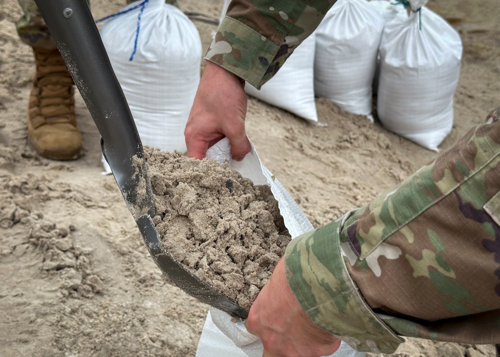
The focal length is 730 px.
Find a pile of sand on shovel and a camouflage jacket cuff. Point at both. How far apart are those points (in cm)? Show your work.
Pile of sand on shovel: pixel (216, 223), depth ≈ 100.3 cm
Camouflage jacket cuff: pixel (334, 291), depth ≈ 78.0 cm
Difference in the image plane ≈ 14.9 cm
Depth difference = 100.3 - 78.0 = 22.3 cm
Total distance = √(difference in the image plane² + depth difference²) = √(14.9² + 22.3²) = 26.8 cm
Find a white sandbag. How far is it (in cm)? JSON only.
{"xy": [419, 76], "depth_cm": 186.6}
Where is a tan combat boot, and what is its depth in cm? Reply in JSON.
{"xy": [52, 109], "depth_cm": 163.2}
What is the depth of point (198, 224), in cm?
99.2
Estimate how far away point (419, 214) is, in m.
0.750
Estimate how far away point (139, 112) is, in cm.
159.6
